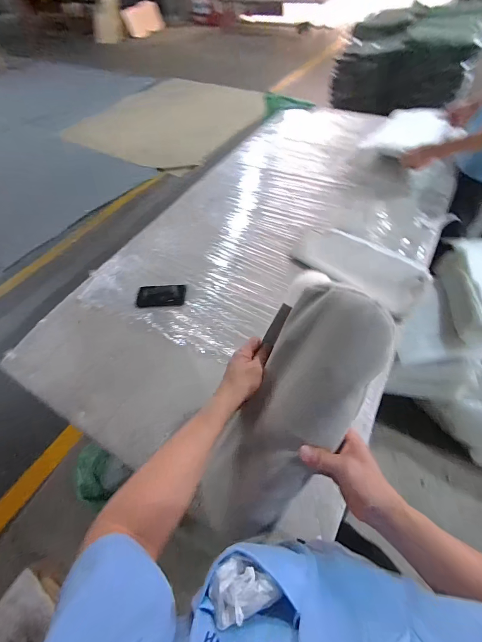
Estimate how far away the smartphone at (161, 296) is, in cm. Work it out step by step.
Opposite edges: (135, 297), (186, 295)
True span across the view ~ 17.0 cm
Apparent span = sqrt((186 - 135)**2 + (297 - 295)**2) = 51 px
Focal length ~ 290 px
Distance = focal length * true span / apparent span = 290 * 17.0 / 51 = 96.7 cm
